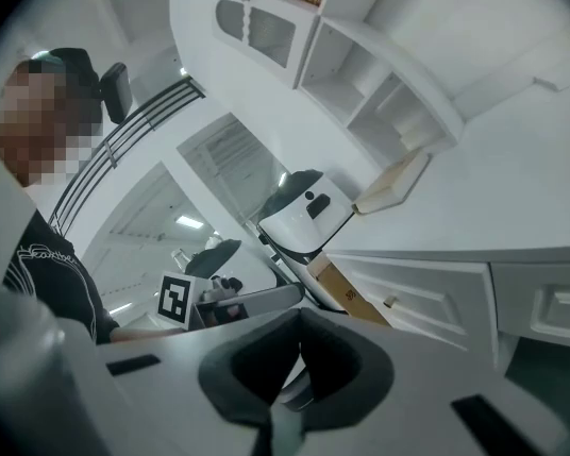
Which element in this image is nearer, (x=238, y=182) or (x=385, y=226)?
(x=385, y=226)

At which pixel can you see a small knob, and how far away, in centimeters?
(391, 301), 25.7 centimeters

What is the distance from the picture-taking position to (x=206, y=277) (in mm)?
733

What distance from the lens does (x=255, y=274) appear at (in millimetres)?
832

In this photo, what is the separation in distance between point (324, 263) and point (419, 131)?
2.109ft

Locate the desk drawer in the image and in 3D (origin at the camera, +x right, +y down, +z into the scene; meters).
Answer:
(417,296), at (0.205, 0.107, 0.191)

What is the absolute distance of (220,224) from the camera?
4.944 feet

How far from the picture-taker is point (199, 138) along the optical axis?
5.469ft

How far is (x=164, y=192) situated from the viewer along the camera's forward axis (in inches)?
84.74

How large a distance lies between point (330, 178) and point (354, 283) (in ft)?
3.080

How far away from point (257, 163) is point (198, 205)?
8.010 feet

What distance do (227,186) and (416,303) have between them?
3658 mm

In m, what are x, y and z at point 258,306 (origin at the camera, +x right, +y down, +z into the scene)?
(-0.031, 0.090, 0.174)

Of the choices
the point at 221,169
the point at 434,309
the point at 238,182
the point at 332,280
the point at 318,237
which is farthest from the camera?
the point at 238,182

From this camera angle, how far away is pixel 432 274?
13.8 cm

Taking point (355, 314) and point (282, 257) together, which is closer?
point (355, 314)

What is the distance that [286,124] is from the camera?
1.103 m

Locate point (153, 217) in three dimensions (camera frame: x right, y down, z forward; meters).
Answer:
(-2.190, -0.184, 2.328)

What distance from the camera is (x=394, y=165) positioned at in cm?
38.7
